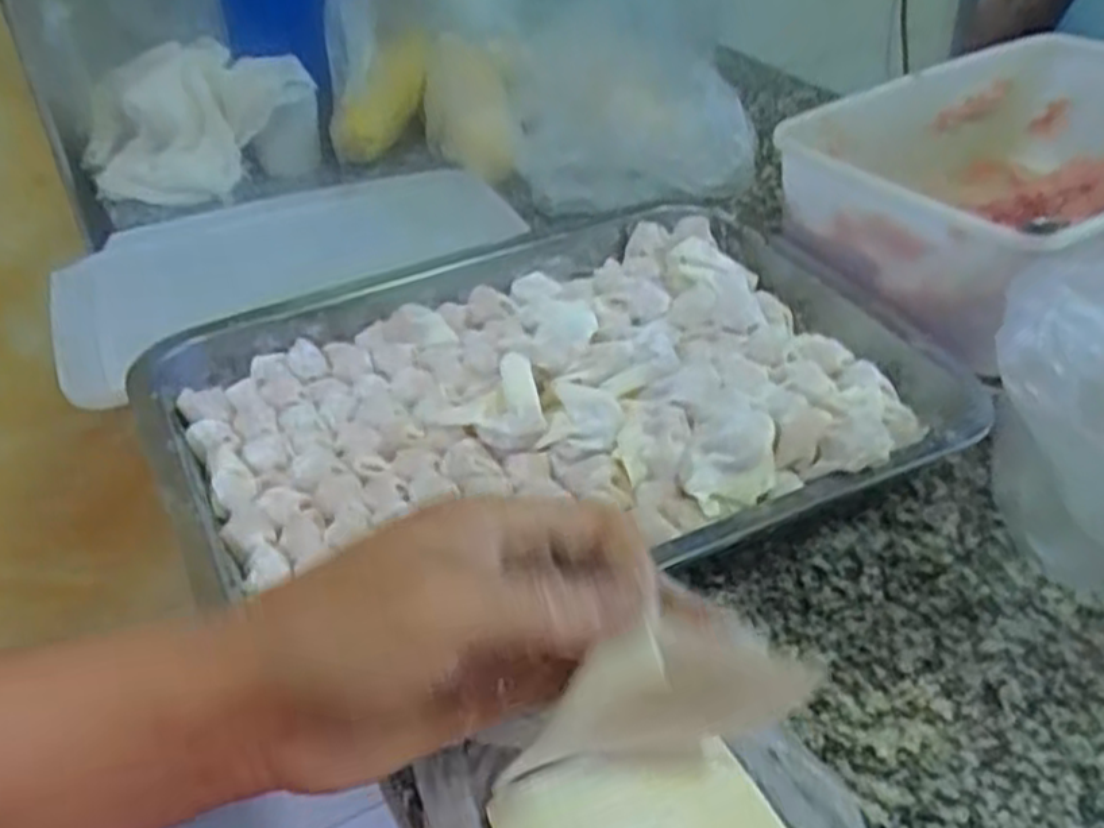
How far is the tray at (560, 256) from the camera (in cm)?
48.7
